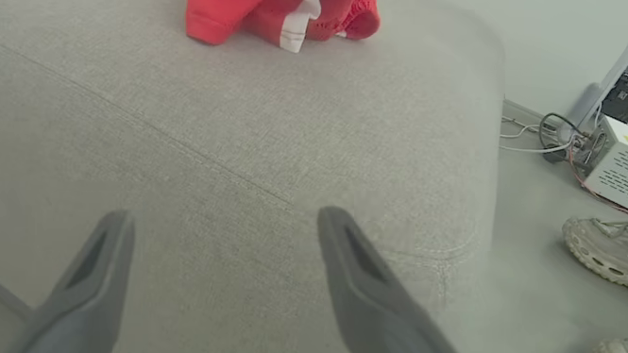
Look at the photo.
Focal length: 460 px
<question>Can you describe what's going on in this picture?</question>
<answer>Two grey gripper fingers reach over a grey fabric-covered piece of furniture with a seam running across it. A red and white cloth item lies near the far edge. On the floor to the right there are cables, a pale box with vent holes and part of a shoe.</answer>
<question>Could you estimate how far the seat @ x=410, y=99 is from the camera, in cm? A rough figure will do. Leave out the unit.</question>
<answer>42</answer>
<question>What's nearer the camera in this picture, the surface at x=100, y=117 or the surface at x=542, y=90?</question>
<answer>surface at x=100, y=117</answer>
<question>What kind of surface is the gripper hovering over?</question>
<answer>Grey upholstered fabric</answer>
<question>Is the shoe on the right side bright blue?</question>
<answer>No, the shoe is a pale greyish beige.</answer>
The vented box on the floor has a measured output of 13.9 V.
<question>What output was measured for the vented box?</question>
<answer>13.9 V</answer>
